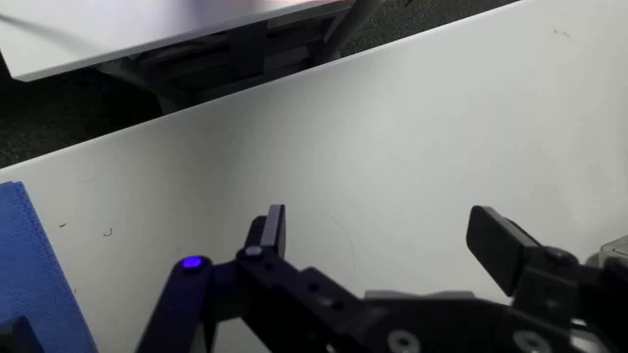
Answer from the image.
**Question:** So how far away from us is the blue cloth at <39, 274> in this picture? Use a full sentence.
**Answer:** The blue cloth at <39, 274> sits 0.289 meters from the camera.

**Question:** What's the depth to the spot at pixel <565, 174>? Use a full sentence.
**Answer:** By my estimate, the spot at pixel <565, 174> is 0.355 meters from the camera.

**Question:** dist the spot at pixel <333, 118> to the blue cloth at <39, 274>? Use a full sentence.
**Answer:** Going straight from the spot at pixel <333, 118> to the blue cloth at <39, 274> covers 0.291 meters.

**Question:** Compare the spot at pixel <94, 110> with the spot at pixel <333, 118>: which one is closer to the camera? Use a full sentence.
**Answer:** For the spot at pixel <94, 110> versus the spot at pixel <333, 118>, closer to the camera is the spot at pixel <333, 118>.

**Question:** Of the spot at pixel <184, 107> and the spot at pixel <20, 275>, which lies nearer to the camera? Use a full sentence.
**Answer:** Measured from the camera, the closer of the spot at pixel <184, 107> and the spot at pixel <20, 275> is the spot at pixel <20, 275>.

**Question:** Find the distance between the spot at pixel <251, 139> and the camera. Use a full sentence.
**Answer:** The depth of the spot at pixel <251, 139> is 0.304 meters.

